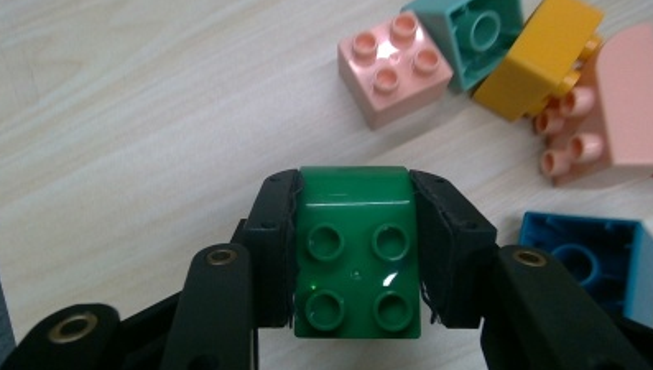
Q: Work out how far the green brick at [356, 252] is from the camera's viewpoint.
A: Roughly 93 millimeters from the viewpoint.
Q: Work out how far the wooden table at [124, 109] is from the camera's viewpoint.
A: Roughly 155 millimeters from the viewpoint.
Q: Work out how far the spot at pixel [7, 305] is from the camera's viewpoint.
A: Roughly 139 millimeters from the viewpoint.
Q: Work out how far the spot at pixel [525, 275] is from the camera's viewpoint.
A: Roughly 66 millimeters from the viewpoint.
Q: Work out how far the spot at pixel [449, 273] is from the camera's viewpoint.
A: Roughly 78 millimeters from the viewpoint.
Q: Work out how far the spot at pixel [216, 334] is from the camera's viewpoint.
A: Roughly 53 millimeters from the viewpoint.
